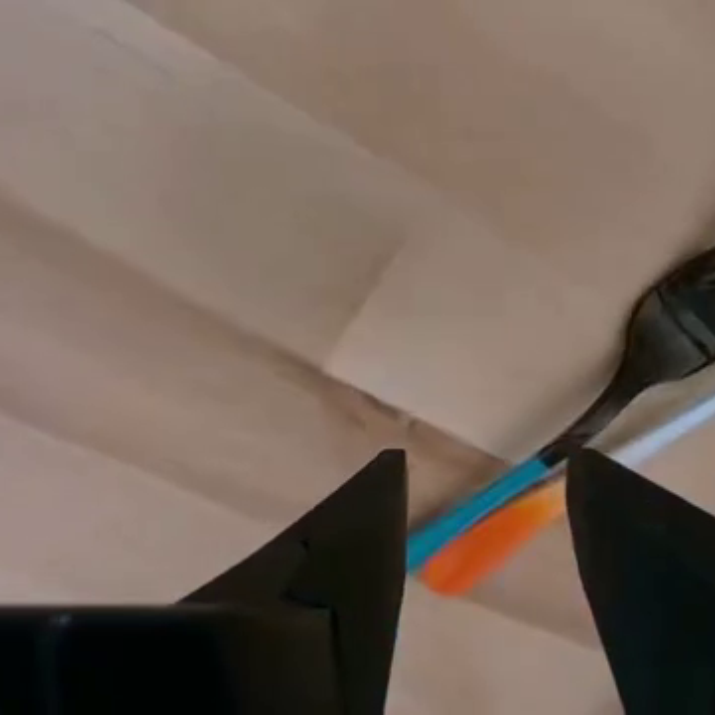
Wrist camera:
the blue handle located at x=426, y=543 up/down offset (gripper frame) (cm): down 4.2
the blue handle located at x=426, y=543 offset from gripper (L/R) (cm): left 1.3
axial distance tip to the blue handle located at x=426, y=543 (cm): 3.7
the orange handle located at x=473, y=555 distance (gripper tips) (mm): 60
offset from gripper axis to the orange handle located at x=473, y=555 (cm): left 0.1, down 4.6
